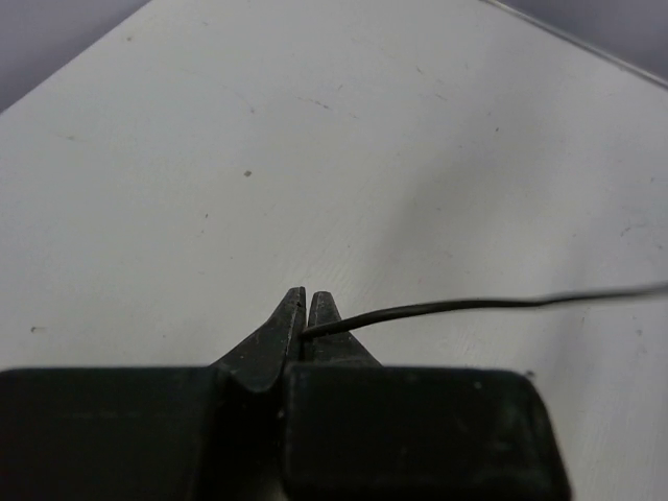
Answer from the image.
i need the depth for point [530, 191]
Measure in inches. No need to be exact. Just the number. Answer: 17
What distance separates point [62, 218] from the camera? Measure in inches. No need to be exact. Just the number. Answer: 13
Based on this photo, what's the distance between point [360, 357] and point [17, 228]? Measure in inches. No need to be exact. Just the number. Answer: 14
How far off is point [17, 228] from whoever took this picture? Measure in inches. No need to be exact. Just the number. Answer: 13
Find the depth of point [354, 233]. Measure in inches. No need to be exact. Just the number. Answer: 15
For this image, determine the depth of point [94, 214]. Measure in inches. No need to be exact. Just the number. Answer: 14
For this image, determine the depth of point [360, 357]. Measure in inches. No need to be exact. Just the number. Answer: 3
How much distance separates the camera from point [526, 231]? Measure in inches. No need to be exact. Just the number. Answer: 16
